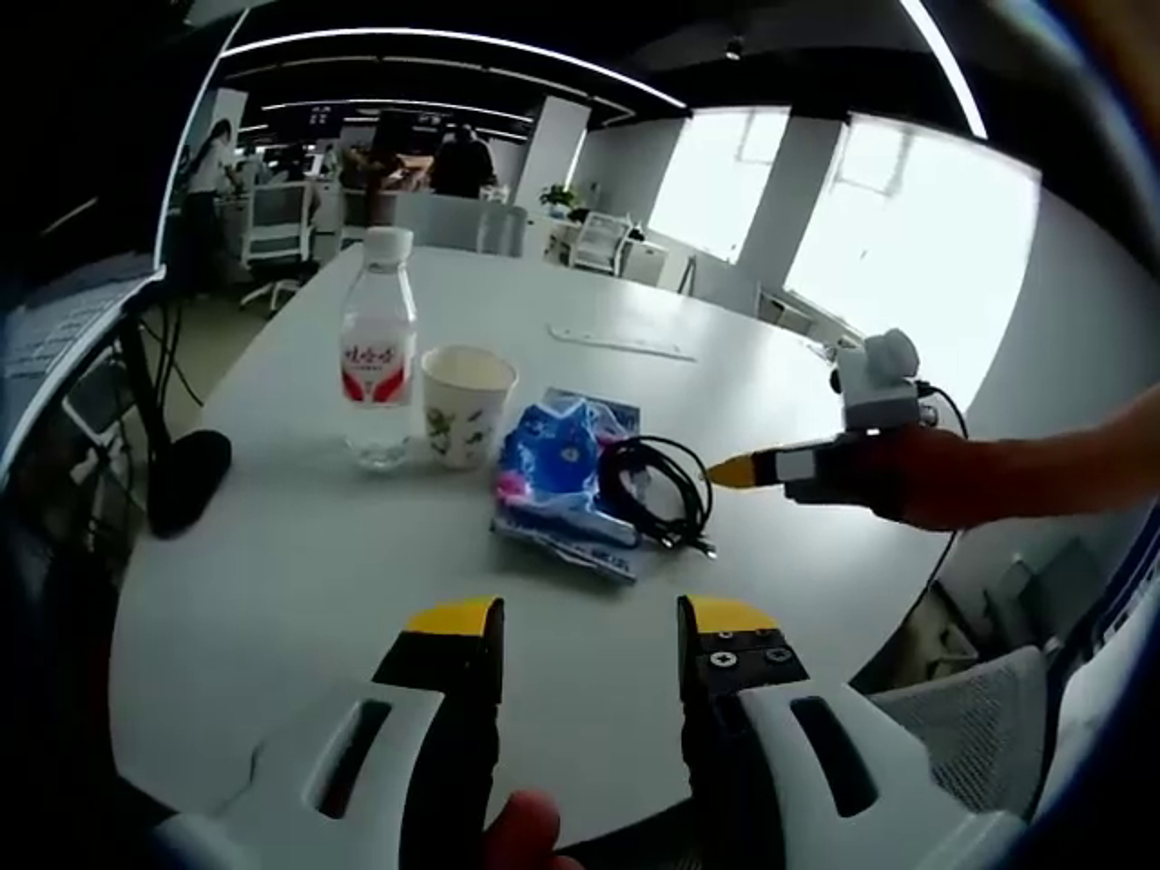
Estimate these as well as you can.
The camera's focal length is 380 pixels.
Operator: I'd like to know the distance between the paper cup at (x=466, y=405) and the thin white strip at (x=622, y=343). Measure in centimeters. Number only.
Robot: 43.9
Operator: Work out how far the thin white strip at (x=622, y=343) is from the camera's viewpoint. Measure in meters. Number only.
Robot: 0.645
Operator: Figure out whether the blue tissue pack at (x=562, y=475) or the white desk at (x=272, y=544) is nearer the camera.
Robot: white desk
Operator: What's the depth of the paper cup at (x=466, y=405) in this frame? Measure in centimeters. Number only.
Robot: 25.0
